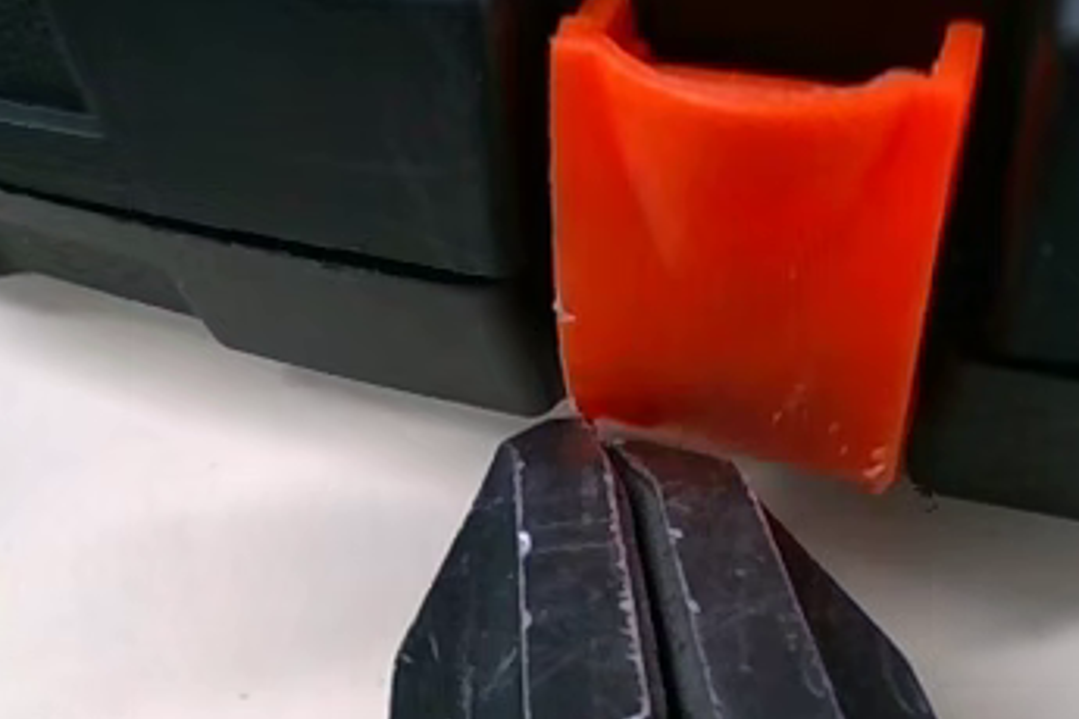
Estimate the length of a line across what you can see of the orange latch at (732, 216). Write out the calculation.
Physical size ≈ 2.7 cm
Edges: (550, 179), (937, 258)
Size in the image = sqrt((937 - 550)^2 + (258 - 179)^2) = 395 px
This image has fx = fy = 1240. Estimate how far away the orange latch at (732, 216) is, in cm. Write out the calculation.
Distance from the camera = focal length * physical size / size in the image = 1240 * 2.7 / 395 = 8.5 cm
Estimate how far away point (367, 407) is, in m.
0.135
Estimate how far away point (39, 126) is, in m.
0.105
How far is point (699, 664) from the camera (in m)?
0.068
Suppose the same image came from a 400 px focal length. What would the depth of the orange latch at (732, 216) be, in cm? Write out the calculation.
Distance from the camera = focal length * physical size / size in the image = 400 * 2.7 / 395 = 2.7 cm
